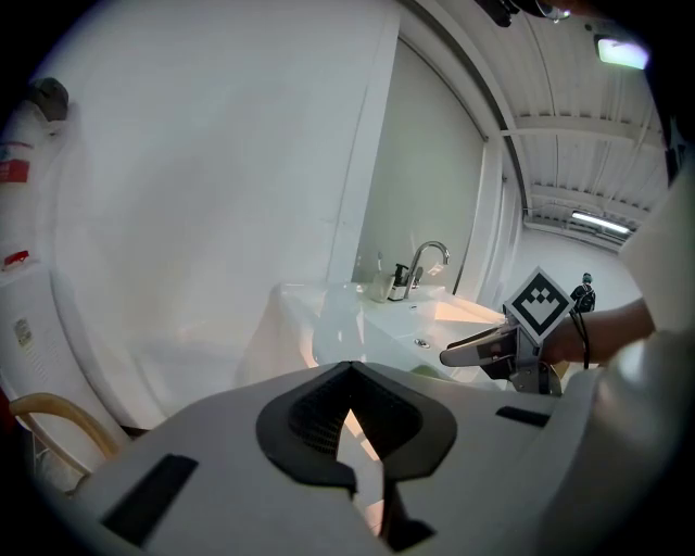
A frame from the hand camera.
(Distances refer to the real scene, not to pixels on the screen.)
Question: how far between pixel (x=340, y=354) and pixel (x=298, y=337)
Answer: 9.4 cm

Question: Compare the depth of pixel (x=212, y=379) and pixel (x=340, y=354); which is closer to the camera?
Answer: pixel (x=340, y=354)

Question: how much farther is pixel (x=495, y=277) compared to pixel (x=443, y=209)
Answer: 96.9 cm

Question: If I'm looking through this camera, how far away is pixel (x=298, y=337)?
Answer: 30.3 cm

